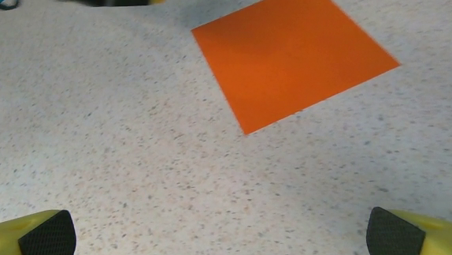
Looking down the gripper's axis, the fingertips are behind the sheet located at (294,52) by 302 mm.
For alignment with the sheet located at (294,52), the direction of travel is right.
